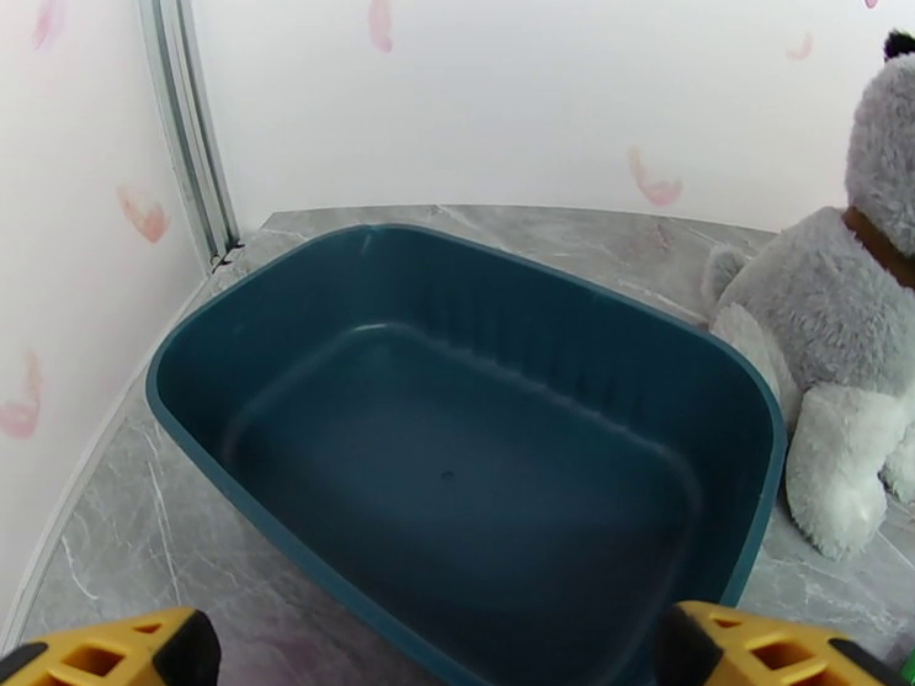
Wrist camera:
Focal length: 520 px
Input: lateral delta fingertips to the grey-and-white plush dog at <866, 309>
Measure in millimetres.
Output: right: 157 millimetres
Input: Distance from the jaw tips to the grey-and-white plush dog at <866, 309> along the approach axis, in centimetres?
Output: approx. 7.6 centimetres
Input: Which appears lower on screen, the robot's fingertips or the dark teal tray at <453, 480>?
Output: the robot's fingertips
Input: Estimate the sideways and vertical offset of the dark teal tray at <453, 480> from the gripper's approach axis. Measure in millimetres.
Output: right: 5 millimetres / down: 56 millimetres
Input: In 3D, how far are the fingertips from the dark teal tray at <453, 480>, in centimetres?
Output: approx. 13.5 centimetres
